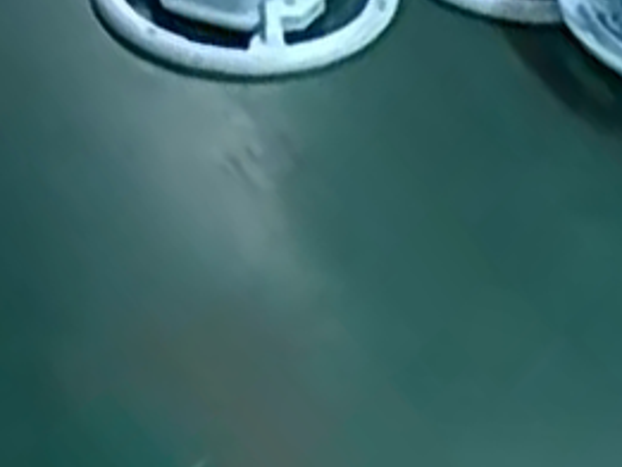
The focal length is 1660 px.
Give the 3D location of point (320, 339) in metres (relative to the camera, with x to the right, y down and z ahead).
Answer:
(0.003, 0.029, 0.461)

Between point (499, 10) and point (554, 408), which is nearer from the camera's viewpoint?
point (554, 408)

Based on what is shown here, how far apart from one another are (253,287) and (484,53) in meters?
0.142

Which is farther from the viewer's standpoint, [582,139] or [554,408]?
[582,139]

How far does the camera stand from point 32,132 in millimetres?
520

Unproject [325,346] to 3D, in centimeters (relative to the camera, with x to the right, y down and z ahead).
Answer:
(0.4, 3.1, 45.8)

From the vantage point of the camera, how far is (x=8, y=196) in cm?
49.2

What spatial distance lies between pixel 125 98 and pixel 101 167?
0.133ft

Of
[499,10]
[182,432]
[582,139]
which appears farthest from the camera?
[499,10]

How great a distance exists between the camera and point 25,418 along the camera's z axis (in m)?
0.422

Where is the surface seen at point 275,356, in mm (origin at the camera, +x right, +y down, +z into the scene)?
(-10, 33, 452)

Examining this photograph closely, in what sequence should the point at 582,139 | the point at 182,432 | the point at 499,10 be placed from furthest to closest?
the point at 499,10 → the point at 582,139 → the point at 182,432

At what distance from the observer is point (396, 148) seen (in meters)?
0.530

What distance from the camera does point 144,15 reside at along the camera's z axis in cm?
58.3

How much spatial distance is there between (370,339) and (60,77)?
0.152 m

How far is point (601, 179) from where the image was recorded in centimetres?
51.5

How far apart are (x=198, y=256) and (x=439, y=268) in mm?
70

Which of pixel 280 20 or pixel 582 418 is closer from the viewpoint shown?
pixel 582 418

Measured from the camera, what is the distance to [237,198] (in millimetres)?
506

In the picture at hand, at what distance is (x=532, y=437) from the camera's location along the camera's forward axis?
17.08 inches

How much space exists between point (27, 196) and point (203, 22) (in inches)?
4.62

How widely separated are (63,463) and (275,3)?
0.211 m

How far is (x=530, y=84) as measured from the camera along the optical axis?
0.551 meters
